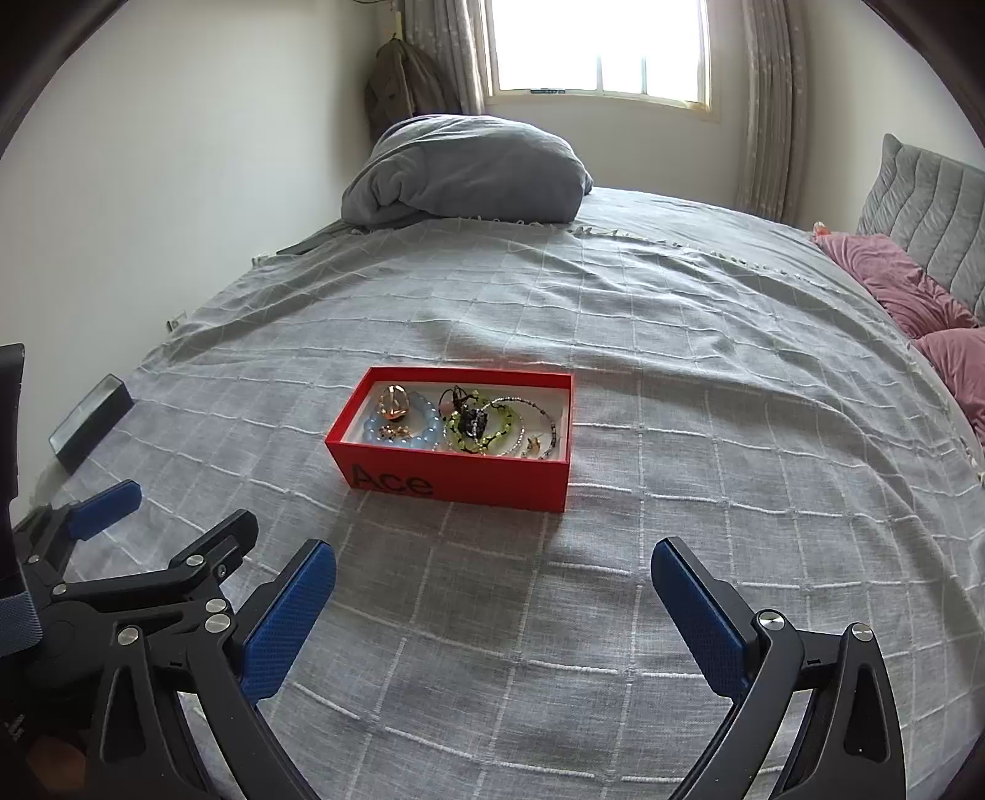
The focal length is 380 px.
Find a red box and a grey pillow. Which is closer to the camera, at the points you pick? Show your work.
Red box: at (535, 484), depth ≈ 25.3 cm
Grey pillow: at (442, 165), depth ≈ 69.8 cm
Compare the depths: 25.3 < 69.8
Answer: red box
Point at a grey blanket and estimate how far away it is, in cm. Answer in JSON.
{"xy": [757, 415], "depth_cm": 32.6}
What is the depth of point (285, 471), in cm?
31.8
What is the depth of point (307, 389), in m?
0.401
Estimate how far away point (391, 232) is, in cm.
73.5
